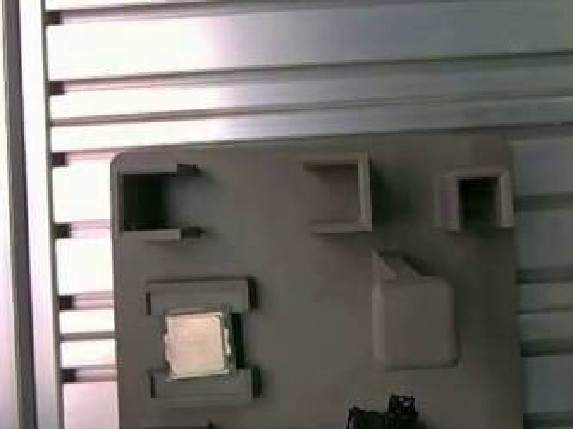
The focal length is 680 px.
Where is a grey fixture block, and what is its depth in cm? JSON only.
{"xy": [410, 302], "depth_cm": 23.0}
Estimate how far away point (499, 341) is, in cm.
37.0
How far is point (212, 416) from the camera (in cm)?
36.6
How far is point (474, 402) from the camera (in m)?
0.37
